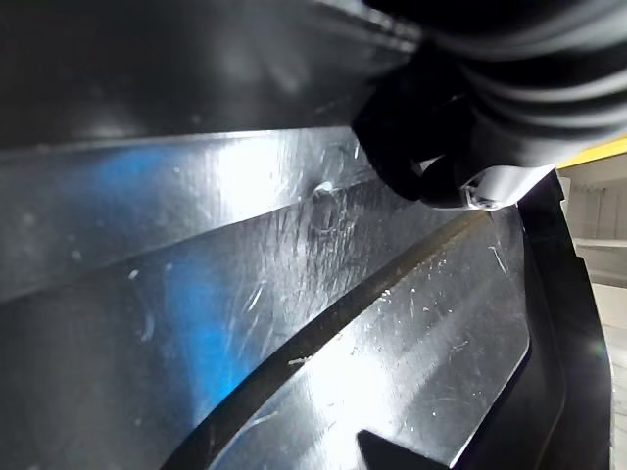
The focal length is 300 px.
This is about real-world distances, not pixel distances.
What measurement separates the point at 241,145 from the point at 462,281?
0.101m

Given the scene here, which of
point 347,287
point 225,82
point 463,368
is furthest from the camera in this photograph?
point 463,368

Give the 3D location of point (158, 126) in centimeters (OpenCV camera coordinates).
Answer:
(-6.0, -4.3, 10.9)

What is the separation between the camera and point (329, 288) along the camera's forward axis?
0.081 m

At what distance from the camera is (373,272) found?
0.099 metres

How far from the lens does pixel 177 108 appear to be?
0.360 ft

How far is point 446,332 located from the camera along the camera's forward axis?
0.109m

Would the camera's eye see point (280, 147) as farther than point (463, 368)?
No

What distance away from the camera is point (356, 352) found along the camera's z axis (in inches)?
3.21

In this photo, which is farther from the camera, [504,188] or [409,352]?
[409,352]

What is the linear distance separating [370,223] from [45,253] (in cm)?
7.8

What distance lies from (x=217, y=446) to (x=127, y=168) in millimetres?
57

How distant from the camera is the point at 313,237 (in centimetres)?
7.9

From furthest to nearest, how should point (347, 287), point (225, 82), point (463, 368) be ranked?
1. point (463, 368)
2. point (347, 287)
3. point (225, 82)

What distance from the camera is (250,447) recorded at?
0.201 ft

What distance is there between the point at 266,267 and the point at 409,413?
0.065 meters

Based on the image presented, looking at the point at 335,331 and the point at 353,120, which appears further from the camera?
the point at 353,120

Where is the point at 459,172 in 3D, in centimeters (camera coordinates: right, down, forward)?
(4.3, -2.2, 9.3)

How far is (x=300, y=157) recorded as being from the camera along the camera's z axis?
8.5 centimetres

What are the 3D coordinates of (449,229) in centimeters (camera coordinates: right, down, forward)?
(5.5, -0.6, 12.9)

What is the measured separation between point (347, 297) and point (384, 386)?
0.028 meters

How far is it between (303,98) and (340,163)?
0.078 feet

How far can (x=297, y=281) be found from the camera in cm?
7.4
